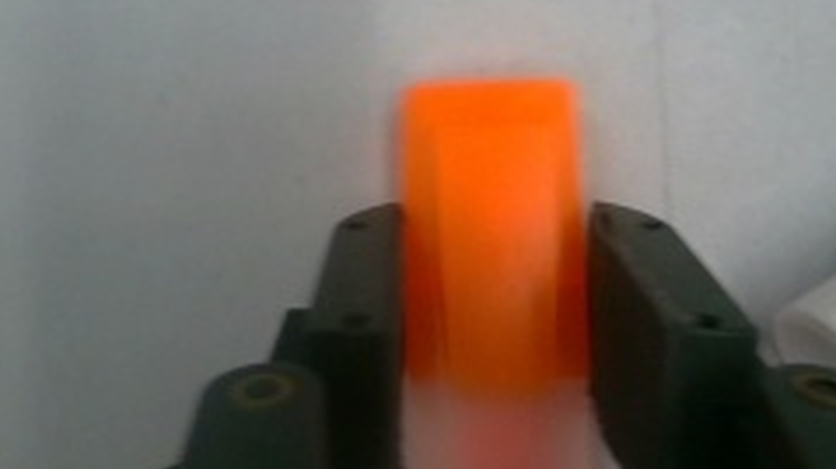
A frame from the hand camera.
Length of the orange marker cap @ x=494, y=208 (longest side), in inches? 1.4
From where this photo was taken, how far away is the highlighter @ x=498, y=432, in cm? 9.1
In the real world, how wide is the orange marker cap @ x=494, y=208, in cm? 2.0
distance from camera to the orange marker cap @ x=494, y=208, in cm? 8.7
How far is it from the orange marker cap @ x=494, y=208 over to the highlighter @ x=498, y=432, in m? 0.027
